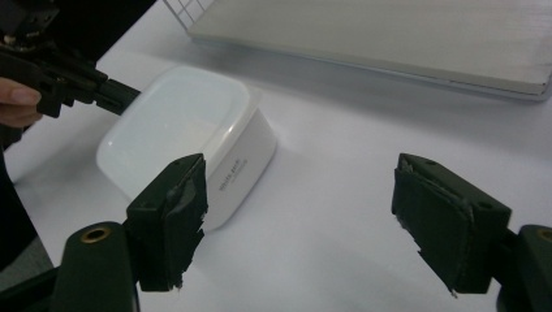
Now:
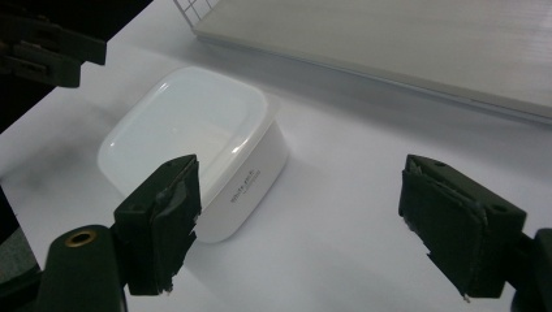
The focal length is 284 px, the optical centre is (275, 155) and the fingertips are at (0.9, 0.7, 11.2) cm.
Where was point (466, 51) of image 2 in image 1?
[444, 34]
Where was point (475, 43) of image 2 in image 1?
[453, 26]
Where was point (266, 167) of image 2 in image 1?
[253, 156]
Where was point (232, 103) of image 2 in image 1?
[217, 97]
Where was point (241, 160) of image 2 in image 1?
[225, 149]
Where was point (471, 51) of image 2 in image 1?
[449, 33]
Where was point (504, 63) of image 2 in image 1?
[481, 43]
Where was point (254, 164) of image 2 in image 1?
[240, 153]
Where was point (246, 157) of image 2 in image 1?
[231, 147]
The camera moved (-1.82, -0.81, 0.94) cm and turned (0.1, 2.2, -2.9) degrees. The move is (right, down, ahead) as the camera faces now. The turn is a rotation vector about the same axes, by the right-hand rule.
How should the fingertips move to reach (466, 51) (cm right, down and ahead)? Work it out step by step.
In image 1: (444, 34)
Lens distortion: small
Corrected for the turn = (444, 34) rotated by (-0.1, -2.2, 2.9) degrees = (435, 45)
Parallax in x = 435 - 466 = -31 px
Pixels from centre = 435 - 275 = 160 px
Depth = (focal length * move right - pixels from centre * move ahead) / parallax = (284 * (-1.82) - 160 * 0.94) / (-31) = (-516.88 - 150.4) / (-31) = -667.28 / (-31) = 21.5 cm
Right of the camera ~ 14.6 cm
Down from the camera ~ -8.0 cm
From the fingertips = (right, down, depth) - fingertips = (14.6, -8.0, 21.5) - (0.9, 0.7, 11.2) = (13.7, -8.7, 10.3) cm
If I closed now, would that point be between the fingertips? no
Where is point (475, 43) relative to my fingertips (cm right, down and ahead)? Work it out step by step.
In image 1: (453, 26)
Lens distortion: small
Corrected for the turn = (453, 26) rotated by (-0.1, -2.2, 2.9) degrees = (444, 38)
Parallax in x = 444 - 475 = -31 px
Pixels from centre = 444 - 275 = 169 px
Depth = (focal length * move right - pixels from centre * move ahead) / parallax = (284 * (-1.82) - 169 * 0.94) / (-31) = (-516.88 - 158.86) / (-31) = -675.74 / (-31) = 21.8 cm
Right of the camera ~ 15.6 cm
Down from the camera ~ -8.7 cm
From the fingertips = (right, down, depth) - fingertips = (15.6, -8.7, 21.8) - (0.9, 0.7, 11.2) = (14.7, -9.4, 10.6) cm
If I closed now, would that point be between the fingertips? no
